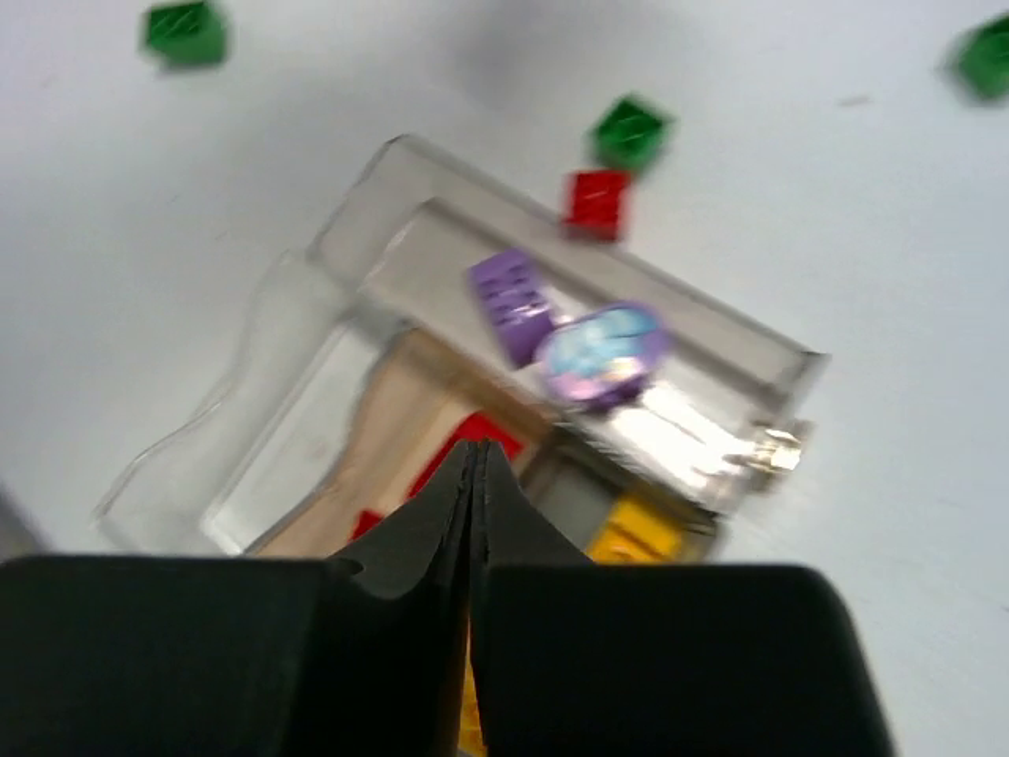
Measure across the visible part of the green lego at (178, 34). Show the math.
True size: about 5.2 cm
Endpoints: (143, 37), (225, 31)
Size in the image = sqrt((225 - 143)^2 + (37 - 31)^2) = 82 px
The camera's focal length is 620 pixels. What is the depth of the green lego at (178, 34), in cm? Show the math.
Distance from the camera = focal length * true size / size in the image = 620 * 5.2 / 82 = 39.3 cm
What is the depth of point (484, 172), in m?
0.362
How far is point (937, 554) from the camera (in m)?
0.283
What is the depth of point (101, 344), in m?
0.380
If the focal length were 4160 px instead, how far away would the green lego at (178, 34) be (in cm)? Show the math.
Distance from the camera = focal length * true size / size in the image = 4160 * 5.2 / 82 = 263.8 cm
